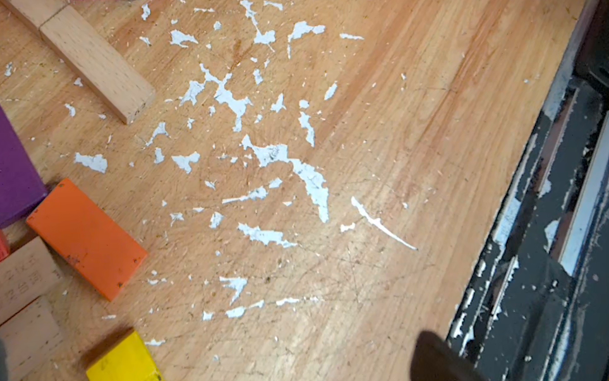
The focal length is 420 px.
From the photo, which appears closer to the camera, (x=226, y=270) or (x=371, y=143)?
(x=226, y=270)

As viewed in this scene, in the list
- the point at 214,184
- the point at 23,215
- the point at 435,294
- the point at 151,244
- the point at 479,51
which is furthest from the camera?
the point at 479,51

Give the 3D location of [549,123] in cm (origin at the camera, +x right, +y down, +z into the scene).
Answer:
(18.4, -5.3, 37.7)

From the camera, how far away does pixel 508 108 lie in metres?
0.36

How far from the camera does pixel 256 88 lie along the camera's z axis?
281mm

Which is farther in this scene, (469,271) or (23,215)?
(469,271)

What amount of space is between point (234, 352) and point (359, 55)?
8.10 inches

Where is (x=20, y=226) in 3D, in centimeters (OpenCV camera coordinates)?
(-15.6, 2.0, 21.2)

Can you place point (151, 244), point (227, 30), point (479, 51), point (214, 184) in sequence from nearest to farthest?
1. point (151, 244)
2. point (214, 184)
3. point (227, 30)
4. point (479, 51)

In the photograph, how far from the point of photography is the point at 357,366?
0.906ft

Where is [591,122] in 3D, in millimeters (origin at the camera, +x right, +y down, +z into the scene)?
(222, -56, 394)

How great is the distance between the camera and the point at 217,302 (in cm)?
24.8

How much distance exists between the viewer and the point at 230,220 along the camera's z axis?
0.849 ft

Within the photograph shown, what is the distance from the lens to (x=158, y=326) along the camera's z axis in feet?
0.77

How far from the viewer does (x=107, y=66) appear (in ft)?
0.75

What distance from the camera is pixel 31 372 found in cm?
20.6

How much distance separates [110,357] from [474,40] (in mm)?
336

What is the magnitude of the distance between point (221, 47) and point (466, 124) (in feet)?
0.62

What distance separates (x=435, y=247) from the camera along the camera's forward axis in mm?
312

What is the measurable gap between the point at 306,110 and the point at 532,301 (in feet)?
0.62

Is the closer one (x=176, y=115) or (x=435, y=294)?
(x=176, y=115)

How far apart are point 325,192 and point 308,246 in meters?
0.04

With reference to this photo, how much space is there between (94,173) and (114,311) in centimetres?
7.3
